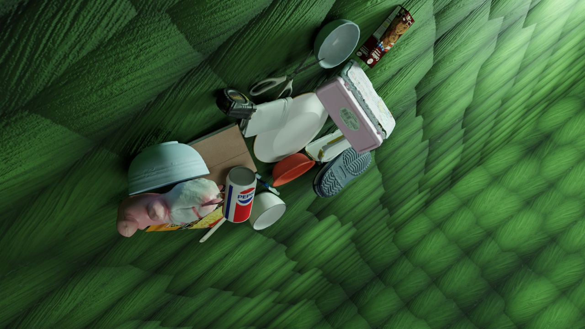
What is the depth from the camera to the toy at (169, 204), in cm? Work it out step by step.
Opposite edges: (116, 221), (220, 192)
Physical size across the line of sight ≈ 22.0 cm
Size in pixels = √((220 - 116)² + (221 - 192)²) = 108 px
Focal length ≈ 420 px
Distance = focal length · physical size / size in pixels = 420 · 22.0 / 108 = 85.6 cm
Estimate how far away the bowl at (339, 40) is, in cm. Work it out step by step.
Opposite edges: (335, 19), (335, 66)
Physical size across the line of sight ≈ 9.5 cm
Size in pixels = 66 - 19 = 47 px
Distance = focal length · physical size / size in pixels = 420 · 9.5 / 47 = 84.9 cm
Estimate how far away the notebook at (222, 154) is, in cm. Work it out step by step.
Opposite edges: (202, 176), (250, 156)
Physical size across the line of sight ≈ 11.7 cm
Size in pixels = √((250 - 202)² + (176 - 156)²) = 52 px
Distance = focal length · physical size / size in pixels = 420 · 11.7 / 52 = 94.5 cm
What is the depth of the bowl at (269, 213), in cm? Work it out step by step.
Opposite edges: (263, 191), (263, 229)
Physical size across the line of sight ≈ 10.9 cm
Size in pixels = 229 - 191 = 38 px
Distance = focal length · physical size / size in pixels = 420 · 10.9 / 38 = 120.5 cm
